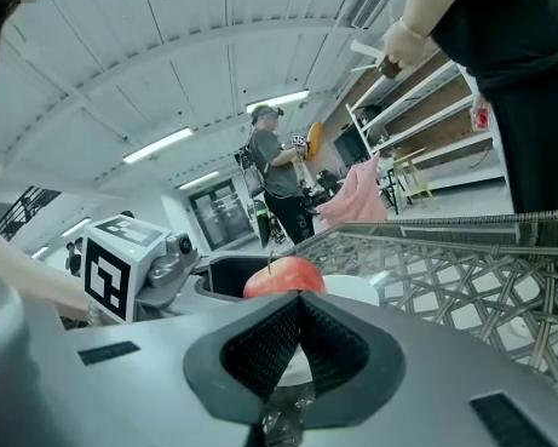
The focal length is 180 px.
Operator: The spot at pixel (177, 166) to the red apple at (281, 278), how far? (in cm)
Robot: It comes to 540.8cm.
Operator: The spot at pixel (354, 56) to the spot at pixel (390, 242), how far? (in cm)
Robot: It comes to 418.8cm.
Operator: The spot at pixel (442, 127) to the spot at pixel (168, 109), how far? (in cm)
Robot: It comes to 436.1cm.
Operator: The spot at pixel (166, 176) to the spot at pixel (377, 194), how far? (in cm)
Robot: It comes to 538.0cm.
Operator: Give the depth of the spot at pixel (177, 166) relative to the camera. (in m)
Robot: It's roughly 4.529m from the lens.
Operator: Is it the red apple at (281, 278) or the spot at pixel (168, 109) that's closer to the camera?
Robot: It's the red apple at (281, 278).
